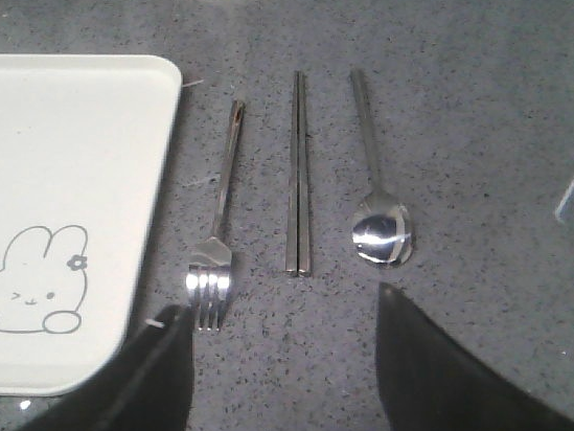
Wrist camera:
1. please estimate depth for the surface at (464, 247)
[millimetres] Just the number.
311
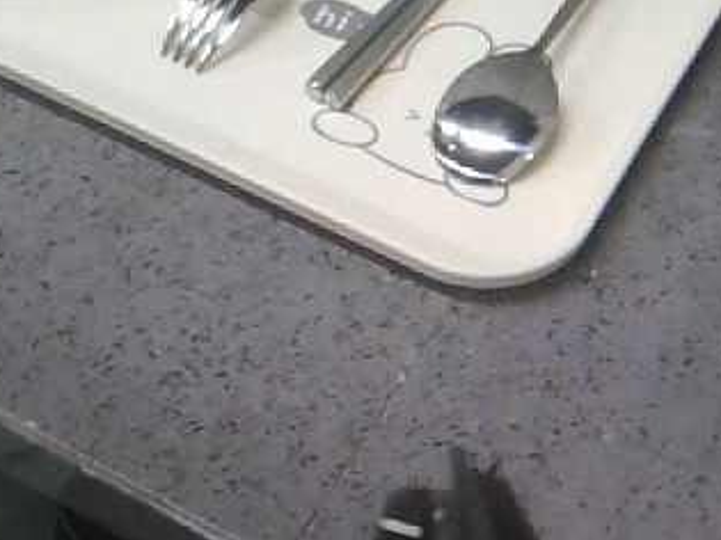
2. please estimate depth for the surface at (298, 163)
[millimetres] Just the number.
346
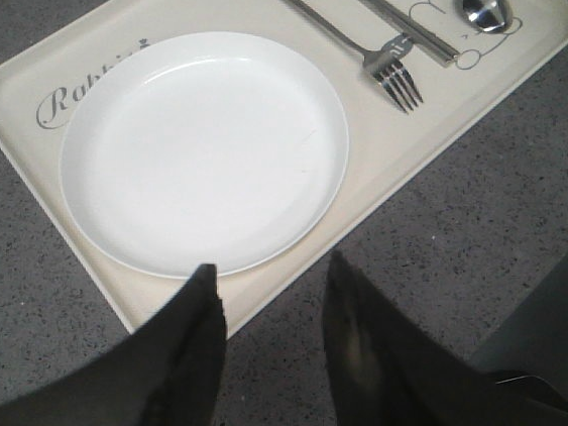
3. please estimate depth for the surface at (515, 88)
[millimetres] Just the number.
332
